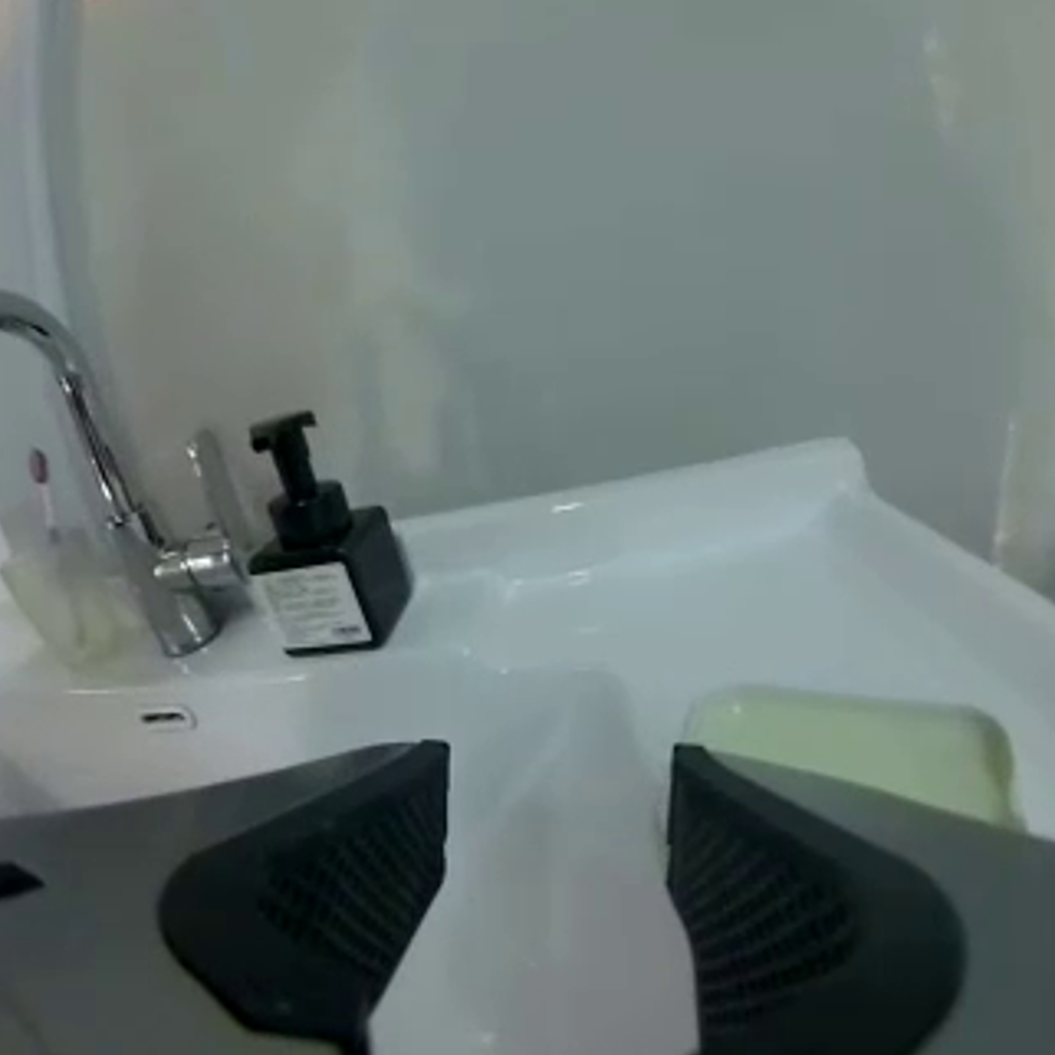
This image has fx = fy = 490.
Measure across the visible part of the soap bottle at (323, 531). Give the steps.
Physical size ≈ 8.3 cm
Opposite edges: (250, 564), (380, 507)
Size in the image = √((380 − 250)² + (564 − 507)²) = 142 px
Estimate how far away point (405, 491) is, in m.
0.472
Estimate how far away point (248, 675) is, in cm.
27.1
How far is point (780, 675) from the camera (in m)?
0.212
